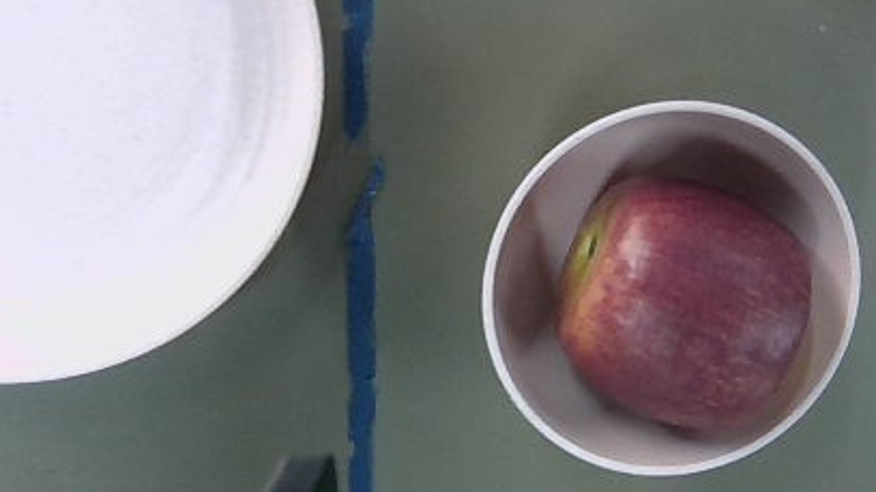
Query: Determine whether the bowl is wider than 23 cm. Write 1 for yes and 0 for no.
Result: 0
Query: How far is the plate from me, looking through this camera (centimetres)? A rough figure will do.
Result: The plate sits about 31 cm away.
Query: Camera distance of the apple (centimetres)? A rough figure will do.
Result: Somewhere near 29 cm.
